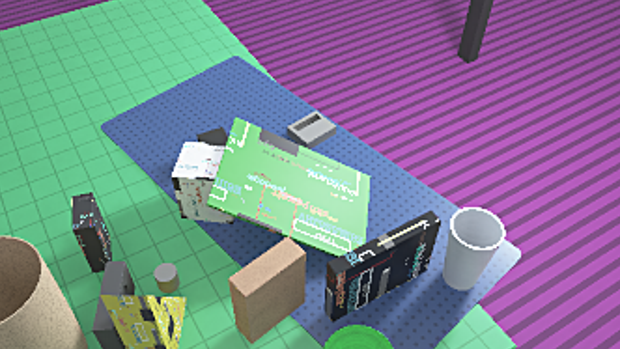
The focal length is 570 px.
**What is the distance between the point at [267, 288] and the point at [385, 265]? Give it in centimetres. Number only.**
15.7

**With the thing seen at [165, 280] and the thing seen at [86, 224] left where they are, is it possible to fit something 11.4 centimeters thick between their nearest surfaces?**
No

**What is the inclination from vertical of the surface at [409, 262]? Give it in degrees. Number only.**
0

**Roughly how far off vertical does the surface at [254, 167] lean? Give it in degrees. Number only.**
65

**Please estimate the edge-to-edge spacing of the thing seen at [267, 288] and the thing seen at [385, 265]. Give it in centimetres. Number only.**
2.8

